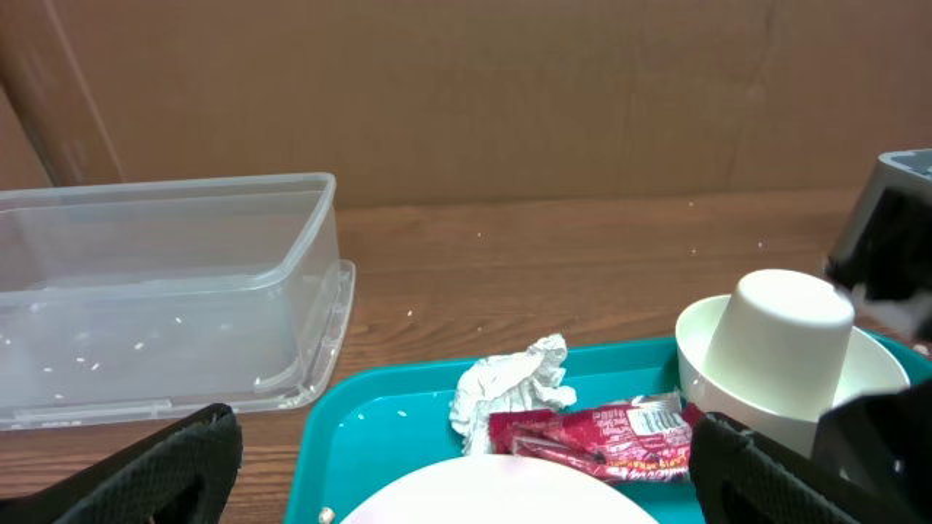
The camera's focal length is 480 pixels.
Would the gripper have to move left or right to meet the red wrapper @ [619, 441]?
right
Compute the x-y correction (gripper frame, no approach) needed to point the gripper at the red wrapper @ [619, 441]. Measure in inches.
3.5 inches to the right, then 5.5 inches down
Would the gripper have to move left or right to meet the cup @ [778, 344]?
right
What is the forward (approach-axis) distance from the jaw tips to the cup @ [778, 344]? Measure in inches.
about 5.3 inches
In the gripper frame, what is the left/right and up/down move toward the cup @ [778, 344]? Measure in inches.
6.5 inches to the right, then 3.0 inches down
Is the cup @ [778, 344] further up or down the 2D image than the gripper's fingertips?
up
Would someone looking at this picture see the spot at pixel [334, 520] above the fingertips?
no
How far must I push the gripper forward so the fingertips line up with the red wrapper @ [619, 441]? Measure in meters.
about 0.129 meters
